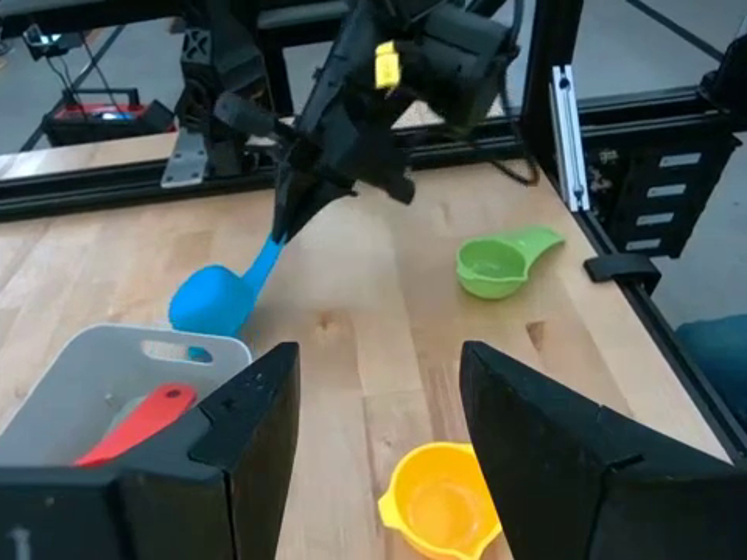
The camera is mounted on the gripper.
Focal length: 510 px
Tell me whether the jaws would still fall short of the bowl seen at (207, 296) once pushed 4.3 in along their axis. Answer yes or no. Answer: Yes.
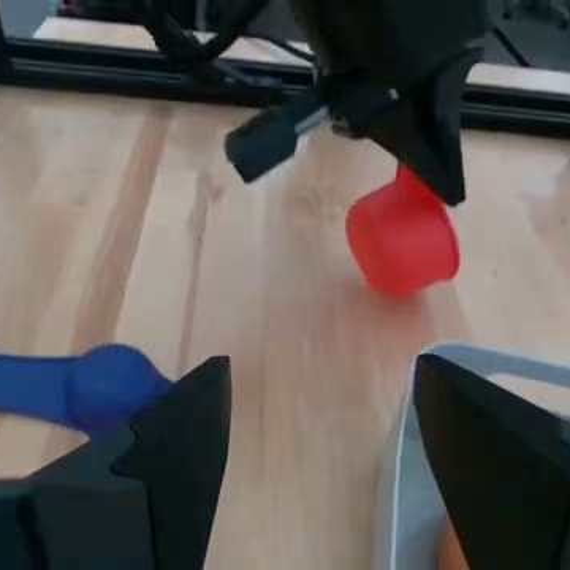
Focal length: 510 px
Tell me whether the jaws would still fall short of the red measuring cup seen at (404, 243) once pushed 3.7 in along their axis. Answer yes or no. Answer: Yes.
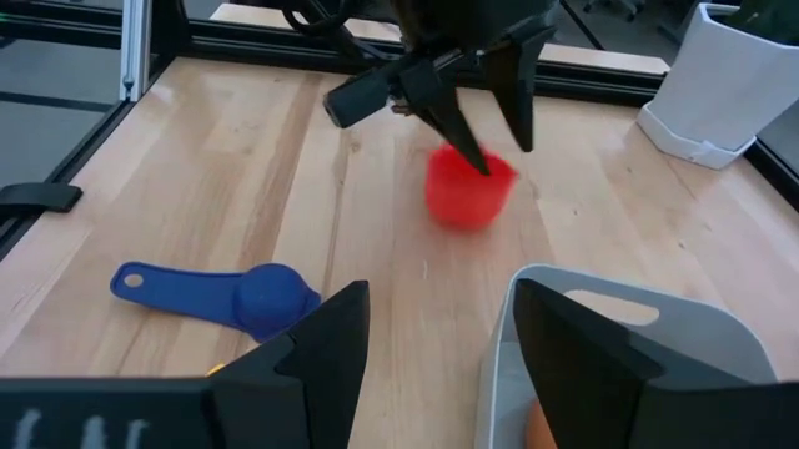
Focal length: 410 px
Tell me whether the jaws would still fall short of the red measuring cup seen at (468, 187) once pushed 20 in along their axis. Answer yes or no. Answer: No.
